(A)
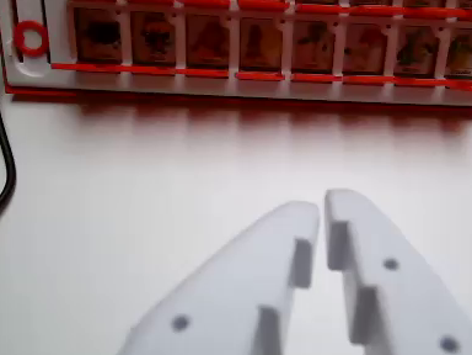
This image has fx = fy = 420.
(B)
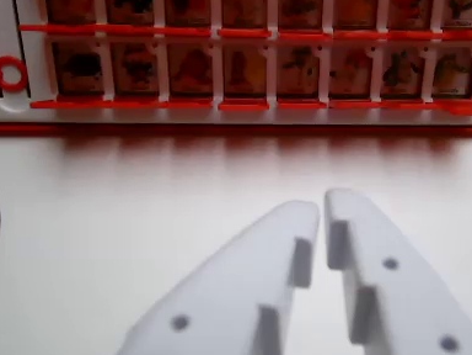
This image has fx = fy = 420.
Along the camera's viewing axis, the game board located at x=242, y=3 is 23.4 cm out.
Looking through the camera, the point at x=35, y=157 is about 26.0 cm away.
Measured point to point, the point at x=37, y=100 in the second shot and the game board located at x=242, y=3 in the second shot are 12.8 cm apart.
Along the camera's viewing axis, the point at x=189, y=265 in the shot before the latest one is 21.9 cm out.
